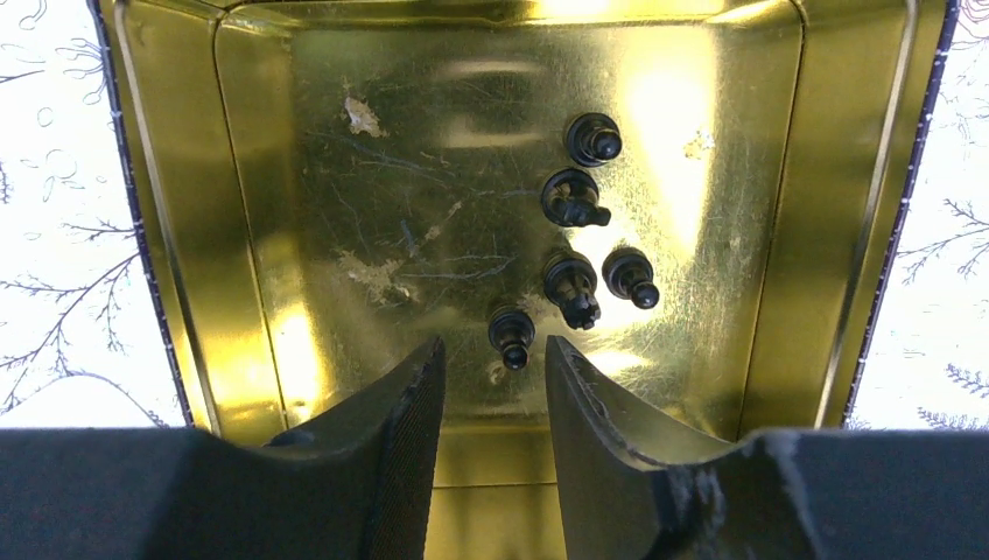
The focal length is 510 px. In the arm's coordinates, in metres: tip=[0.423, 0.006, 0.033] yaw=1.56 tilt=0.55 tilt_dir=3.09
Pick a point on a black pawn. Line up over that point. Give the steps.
Black pawn: at (511, 336)
Spot straight below the gripper: (495, 321)
Gap right in the image ≈ 0.005 m
Gap up in the image ≈ -0.004 m
Image right, in the arm's axes = (cos(yaw), sin(yaw)) = (cos(1.56), sin(1.56)) = (0.011, 1.000)
Image up, in the arm's axes = (-sin(yaw), cos(yaw)) = (-1.000, 0.011)
Move = gap right · image right + gap up · image up = 0.005 · (0.011, 1.000) + (-0.004) · (-1.000, 0.011) = (0.004, 0.005) m
New position = tip + move = (0.423, 0.006) + (0.004, 0.005) = (0.427, 0.011) m
Distance to move = √(0.004² + 0.005²) = 0.006 m
Lined up before the move (within 0.02 m)? 0.006 < 0.02, so yes
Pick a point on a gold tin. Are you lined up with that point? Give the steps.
Gold tin: at (350, 175)
Spot straight below the gripper: (495, 321)
Gap right in the image ≈ -0.044 m
Gap up in the image ≈ 0.049 m
Image right, in the arm's axes = (cos(yaw), sin(yaw)) = (cos(1.56), sin(1.56)) = (0.011, 1.000)
Image up, in the arm's axes = (-sin(yaw), cos(yaw)) = (-1.000, 0.011)
Move = gap right · image right + gap up · image up = -0.044 · (0.011, 1.000) + 0.049 · (-1.000, 0.011) = (-0.049, -0.043) m
New position = tip + move = (0.423, 0.006) + (-0.049, -0.043) = (0.374, -0.037) m
Distance to move = √((-0.049)² + (-0.043)²) = 0.065 m
Lined up (within 0.02 m)? 0.065 ≥ 0.02, so no
